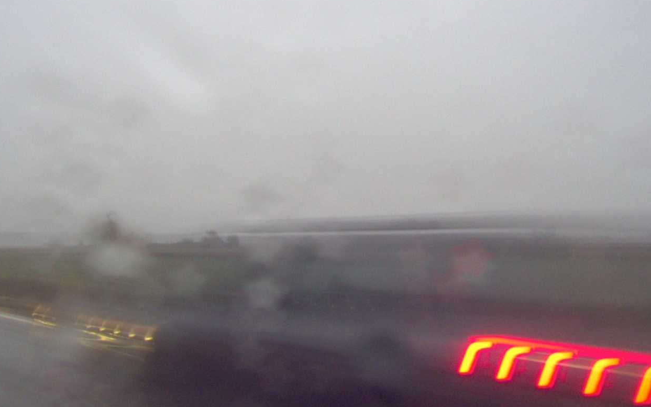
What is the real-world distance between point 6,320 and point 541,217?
1152 cm

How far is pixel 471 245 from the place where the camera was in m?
2.18

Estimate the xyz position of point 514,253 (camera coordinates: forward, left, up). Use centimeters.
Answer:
(203, -72, -19)

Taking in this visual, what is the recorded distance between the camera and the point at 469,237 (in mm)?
2180

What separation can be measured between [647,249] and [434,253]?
76 centimetres

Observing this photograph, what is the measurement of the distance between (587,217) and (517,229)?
0.32 meters

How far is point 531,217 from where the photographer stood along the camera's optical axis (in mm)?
2172

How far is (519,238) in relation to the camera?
8.12 feet

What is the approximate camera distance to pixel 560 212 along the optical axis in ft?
6.87

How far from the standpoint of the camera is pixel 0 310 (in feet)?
40.5

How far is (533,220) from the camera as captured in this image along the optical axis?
84.8 inches

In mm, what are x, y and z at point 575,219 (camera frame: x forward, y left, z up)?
(2051, -951, -62)

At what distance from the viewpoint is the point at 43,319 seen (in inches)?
447

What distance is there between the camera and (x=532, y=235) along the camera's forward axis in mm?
2078

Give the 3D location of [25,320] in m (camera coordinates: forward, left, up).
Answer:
(11.02, 6.58, -2.51)
